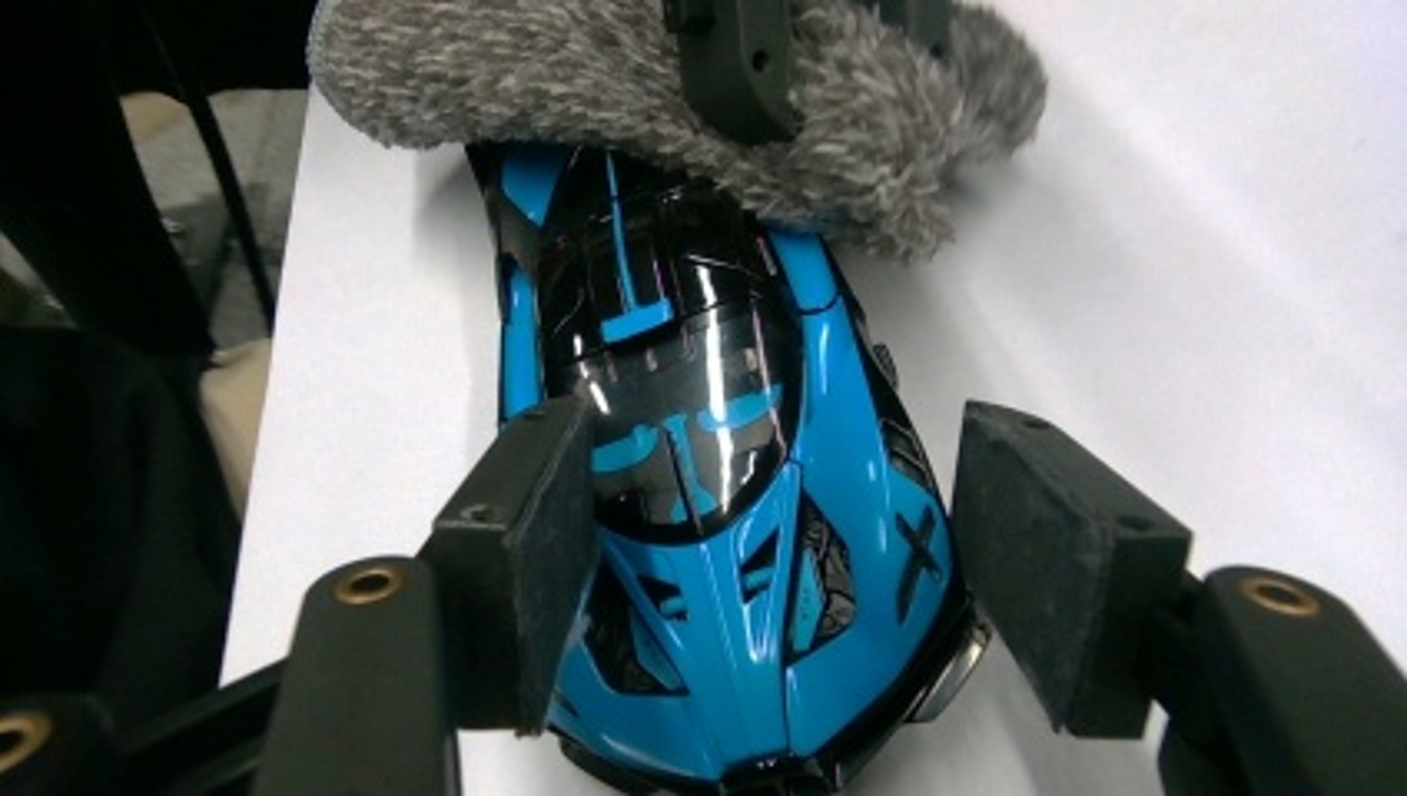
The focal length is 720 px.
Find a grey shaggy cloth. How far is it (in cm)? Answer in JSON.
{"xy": [436, 71], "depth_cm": 14.0}
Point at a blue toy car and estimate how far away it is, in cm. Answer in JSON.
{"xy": [784, 635], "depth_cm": 8.2}
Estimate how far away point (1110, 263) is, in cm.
16.9
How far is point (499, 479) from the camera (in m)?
0.072
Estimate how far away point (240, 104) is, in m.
1.445
